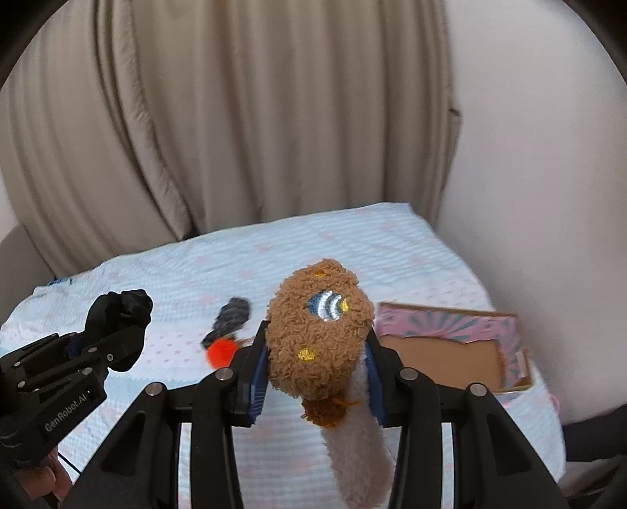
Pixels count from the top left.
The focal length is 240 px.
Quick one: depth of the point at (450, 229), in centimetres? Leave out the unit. 82.3
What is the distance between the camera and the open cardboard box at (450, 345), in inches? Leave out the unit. 16.4
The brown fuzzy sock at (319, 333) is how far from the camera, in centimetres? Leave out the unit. 9.7
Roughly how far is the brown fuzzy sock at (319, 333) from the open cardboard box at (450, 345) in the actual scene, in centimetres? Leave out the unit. 44.5
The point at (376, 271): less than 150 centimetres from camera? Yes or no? Yes
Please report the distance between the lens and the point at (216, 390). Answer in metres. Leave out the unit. 0.068
